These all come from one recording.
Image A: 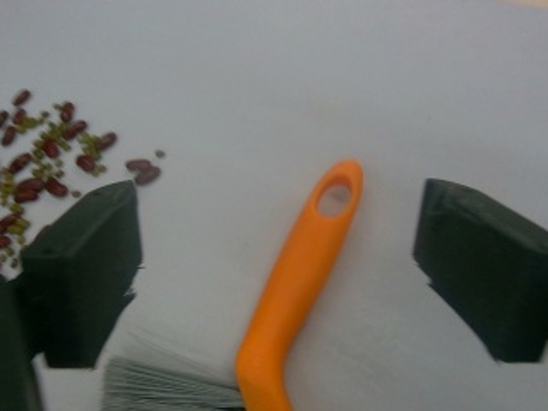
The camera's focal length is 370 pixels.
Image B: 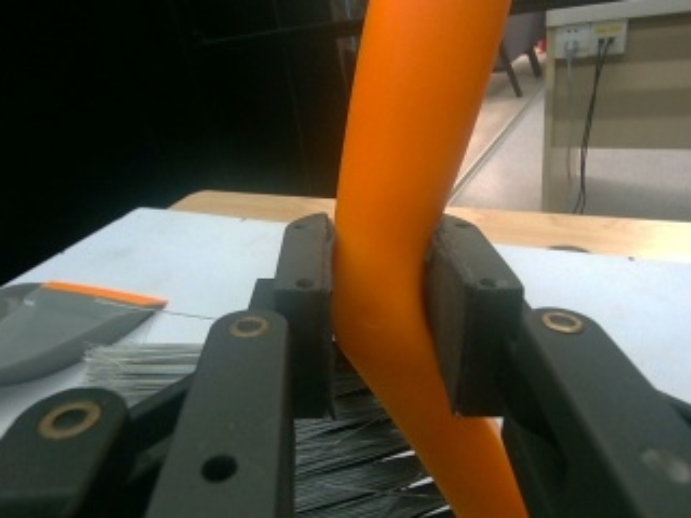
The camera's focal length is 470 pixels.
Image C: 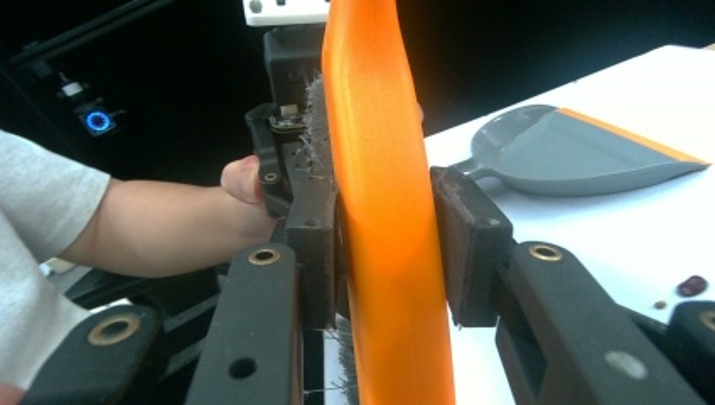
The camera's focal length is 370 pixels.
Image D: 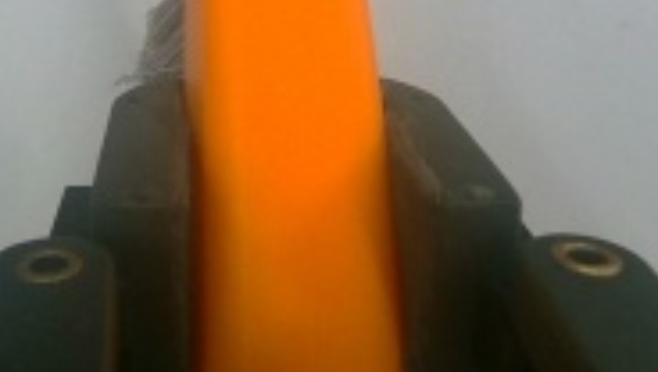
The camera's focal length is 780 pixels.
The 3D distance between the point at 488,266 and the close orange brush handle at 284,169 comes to 0.022 m.
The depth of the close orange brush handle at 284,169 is 0.082 m.
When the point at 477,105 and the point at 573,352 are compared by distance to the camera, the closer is the point at 573,352.
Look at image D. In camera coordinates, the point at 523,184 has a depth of 0.209 m.
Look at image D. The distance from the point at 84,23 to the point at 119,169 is 0.144 m.
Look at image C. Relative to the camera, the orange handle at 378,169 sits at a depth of 0.083 m.
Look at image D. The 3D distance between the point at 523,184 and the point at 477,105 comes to 0.024 m.
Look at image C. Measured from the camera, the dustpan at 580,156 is 0.356 m away.
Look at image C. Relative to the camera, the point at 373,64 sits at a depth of 0.083 m.
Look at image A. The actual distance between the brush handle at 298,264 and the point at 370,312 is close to 0.039 m.
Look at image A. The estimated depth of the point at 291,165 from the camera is 0.211 m.
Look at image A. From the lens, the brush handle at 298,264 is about 0.167 m away.
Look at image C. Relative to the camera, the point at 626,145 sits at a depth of 0.339 m.
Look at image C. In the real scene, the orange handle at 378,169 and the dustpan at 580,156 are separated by 0.348 m, point to point.
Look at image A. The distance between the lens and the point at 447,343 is 0.161 m.
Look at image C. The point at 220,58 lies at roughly 1.111 m from the camera.
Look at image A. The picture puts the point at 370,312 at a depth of 0.170 m.
